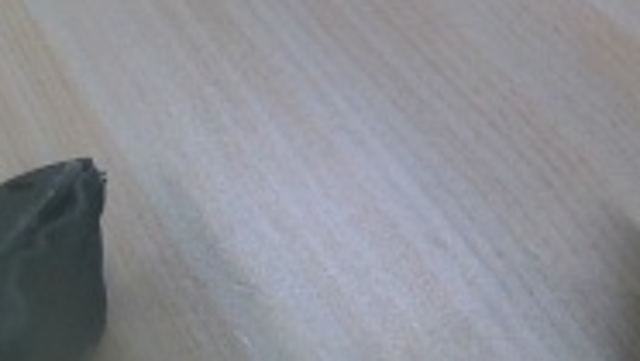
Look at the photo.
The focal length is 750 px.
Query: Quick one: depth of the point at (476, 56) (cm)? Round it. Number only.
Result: 12
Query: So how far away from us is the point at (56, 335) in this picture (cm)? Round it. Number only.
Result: 8
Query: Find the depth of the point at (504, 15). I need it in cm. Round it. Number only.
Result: 13
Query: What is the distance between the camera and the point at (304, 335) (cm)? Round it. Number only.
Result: 10
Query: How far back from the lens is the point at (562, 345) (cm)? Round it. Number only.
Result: 10
